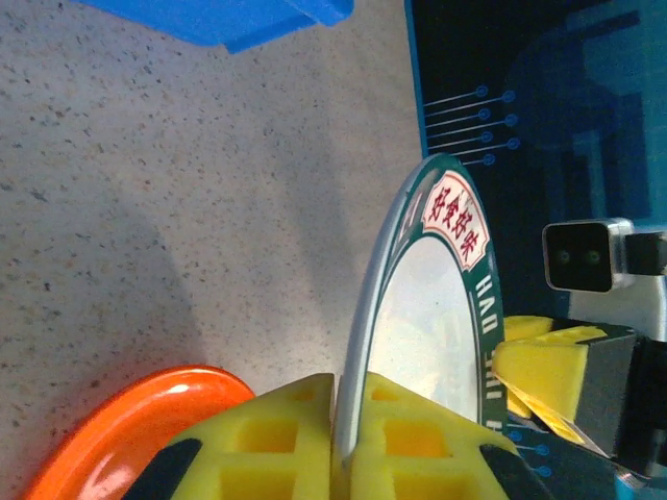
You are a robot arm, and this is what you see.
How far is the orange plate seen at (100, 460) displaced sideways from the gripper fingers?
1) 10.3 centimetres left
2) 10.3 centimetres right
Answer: 1
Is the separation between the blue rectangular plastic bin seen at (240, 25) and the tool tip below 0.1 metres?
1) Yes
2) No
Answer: 2
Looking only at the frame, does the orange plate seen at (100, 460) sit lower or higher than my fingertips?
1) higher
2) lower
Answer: 2
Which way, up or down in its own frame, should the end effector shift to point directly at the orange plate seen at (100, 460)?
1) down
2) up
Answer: 1
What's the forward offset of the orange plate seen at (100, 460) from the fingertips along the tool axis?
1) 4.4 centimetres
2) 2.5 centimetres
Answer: 1
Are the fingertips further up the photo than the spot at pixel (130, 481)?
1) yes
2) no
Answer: 1
